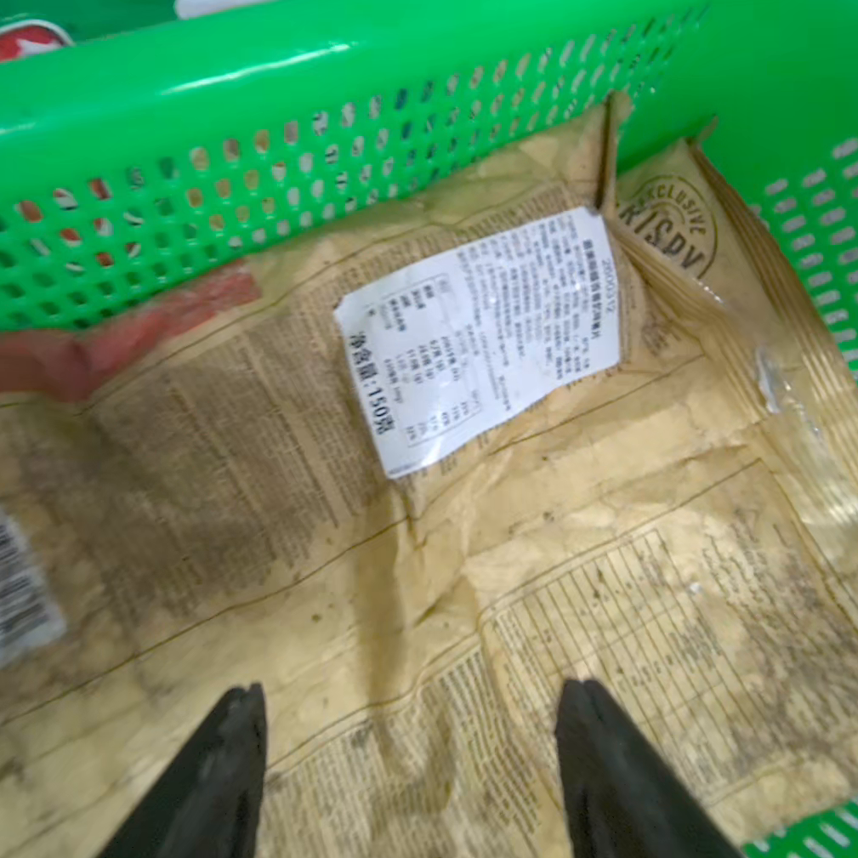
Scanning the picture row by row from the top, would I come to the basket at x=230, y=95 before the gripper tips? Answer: Yes.
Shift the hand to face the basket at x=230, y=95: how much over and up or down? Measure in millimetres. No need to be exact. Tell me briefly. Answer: You'd go 37 millimetres left and 83 millimetres up.
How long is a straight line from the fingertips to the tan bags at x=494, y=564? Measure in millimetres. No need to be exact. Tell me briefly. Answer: 77 millimetres, roughly.
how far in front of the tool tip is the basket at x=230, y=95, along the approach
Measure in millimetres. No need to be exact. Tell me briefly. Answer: About 65 millimetres, forward only.
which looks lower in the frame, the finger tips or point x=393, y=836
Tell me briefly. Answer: In the frame, point x=393, y=836 appears lower than the finger tips.
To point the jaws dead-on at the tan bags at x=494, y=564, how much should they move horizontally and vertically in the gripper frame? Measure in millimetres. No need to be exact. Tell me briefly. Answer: Shift 24 millimetres right and 34 millimetres down.
